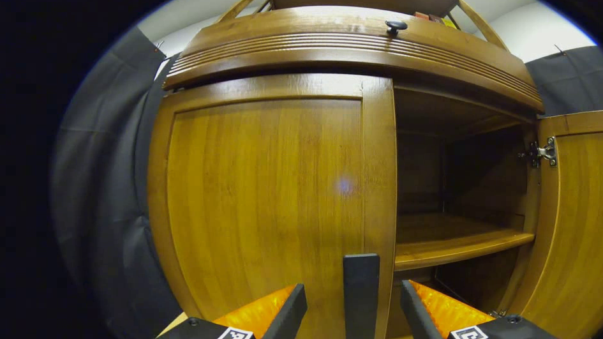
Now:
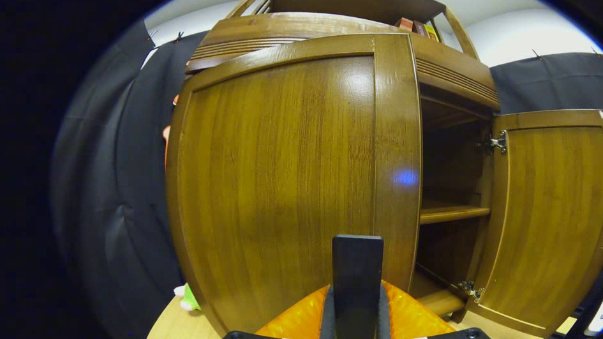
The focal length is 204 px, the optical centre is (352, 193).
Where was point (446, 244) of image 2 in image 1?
[482, 270]
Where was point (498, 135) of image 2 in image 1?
[545, 143]
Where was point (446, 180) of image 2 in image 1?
[485, 197]
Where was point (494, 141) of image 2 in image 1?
[541, 150]
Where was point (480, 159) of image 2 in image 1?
[524, 173]
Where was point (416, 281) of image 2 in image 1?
hidden
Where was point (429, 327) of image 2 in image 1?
on the gripper
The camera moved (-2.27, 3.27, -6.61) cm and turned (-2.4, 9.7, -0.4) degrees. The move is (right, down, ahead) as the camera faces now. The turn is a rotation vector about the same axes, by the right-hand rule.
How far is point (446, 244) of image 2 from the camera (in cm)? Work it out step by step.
Same point in image 1: (482, 270)
Lens distortion: too large to triangulate
Depth by eye ≈ 49.3 cm
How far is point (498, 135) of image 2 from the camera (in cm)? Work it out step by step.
Same point in image 1: (545, 143)
Lens distortion: too large to triangulate
Depth by eye ≈ 31.5 cm
